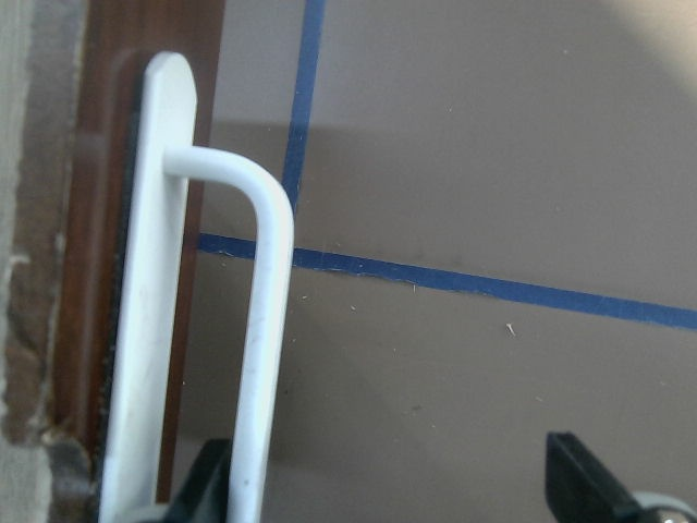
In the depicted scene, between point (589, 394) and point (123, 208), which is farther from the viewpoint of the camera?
point (589, 394)

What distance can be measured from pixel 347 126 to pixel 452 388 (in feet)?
0.461

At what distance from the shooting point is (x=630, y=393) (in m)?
0.244

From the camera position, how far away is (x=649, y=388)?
0.244 metres

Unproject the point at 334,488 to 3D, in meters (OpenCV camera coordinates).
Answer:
(-0.008, 0.116, 0.260)

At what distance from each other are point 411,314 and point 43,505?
0.180m

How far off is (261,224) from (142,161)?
0.028 meters

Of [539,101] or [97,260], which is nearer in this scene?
[97,260]

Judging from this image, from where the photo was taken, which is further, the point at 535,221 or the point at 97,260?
the point at 535,221

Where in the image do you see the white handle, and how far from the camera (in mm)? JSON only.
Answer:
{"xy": [267, 327], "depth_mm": 113}

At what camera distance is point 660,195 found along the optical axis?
0.240 m

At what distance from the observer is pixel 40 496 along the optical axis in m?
0.099

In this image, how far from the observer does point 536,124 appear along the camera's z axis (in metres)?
0.244

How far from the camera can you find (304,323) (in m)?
0.258

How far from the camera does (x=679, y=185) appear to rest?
0.785ft

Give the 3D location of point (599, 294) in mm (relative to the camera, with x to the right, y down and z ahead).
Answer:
(121, 15, 244)

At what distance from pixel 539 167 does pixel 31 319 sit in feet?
0.734

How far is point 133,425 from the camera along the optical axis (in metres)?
0.112
